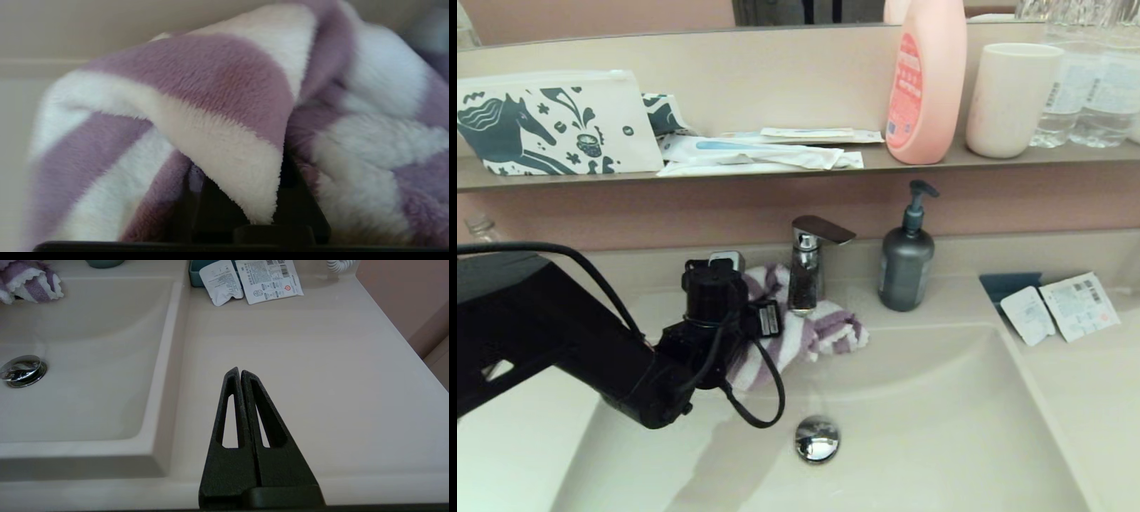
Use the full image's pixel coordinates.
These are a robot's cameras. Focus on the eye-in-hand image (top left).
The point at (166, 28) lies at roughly 16 cm from the camera.
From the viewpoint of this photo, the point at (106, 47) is 16 cm away.
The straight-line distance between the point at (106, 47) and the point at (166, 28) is 5 cm.
